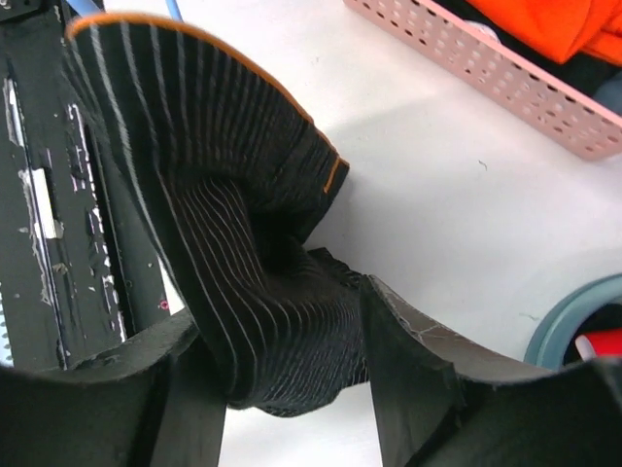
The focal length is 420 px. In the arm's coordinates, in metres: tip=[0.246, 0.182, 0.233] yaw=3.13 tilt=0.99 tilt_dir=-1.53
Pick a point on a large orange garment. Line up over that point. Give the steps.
Large orange garment: pixel (618, 29)
Going straight down, the gripper lands at: (320, 278)
Gap right in the picture ≈ 0.218 m
Gap up in the picture ≈ 0.179 m
Picture right, in the arm's axes = (cos(yaw), sin(yaw)) = (cos(3.13), sin(3.13)) = (-1.000, 0.012)
Picture up, in the arm's axes = (-sin(yaw), cos(yaw)) = (-0.012, -1.000)
Move = gap right × picture right + gap up × picture up = 0.218 × (-1.000, 0.012) + 0.179 × (-0.012, -1.000) = (-0.220, -0.176) m
New position = tip + move = (0.246, 0.182) + (-0.220, -0.176) = (0.026, 0.006) m
Length of the move = √((-0.220)² + (-0.176)²) = 0.282 m
Already lined up (within 0.02 m)? 0.282 ≥ 0.02, so no
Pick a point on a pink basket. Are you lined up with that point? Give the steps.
Pink basket: pixel (592, 131)
Going straight down, the gripper lands at: (320, 278)
Gap right in the picture ≈ 0.208 m
Gap up in the picture ≈ 0.109 m
Picture right, in the arm's axes = (cos(yaw), sin(yaw)) = (cos(3.13), sin(3.13)) = (-1.000, 0.012)
Picture up, in the arm's axes = (-sin(yaw), cos(yaw)) = (-0.012, -1.000)
Move = gap right × picture right + gap up × picture up = 0.208 × (-1.000, 0.012) + 0.109 × (-0.012, -1.000) = (-0.209, -0.107) m
New position = tip + move = (0.246, 0.182) + (-0.209, -0.107) = (0.037, 0.075) m
Length of the move = √((-0.209)² + (-0.107)²) = 0.235 m
Lined up (within 0.02 m)? 0.235 ≥ 0.02, so no
